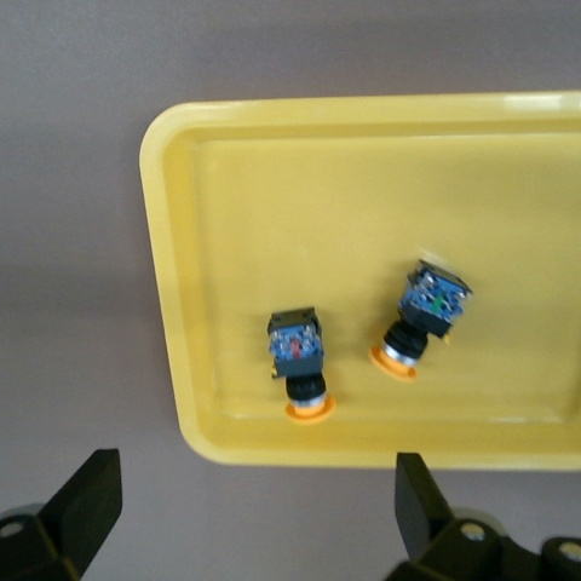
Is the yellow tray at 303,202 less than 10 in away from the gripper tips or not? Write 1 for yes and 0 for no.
1
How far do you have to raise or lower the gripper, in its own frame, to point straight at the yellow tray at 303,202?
up 4.0 in
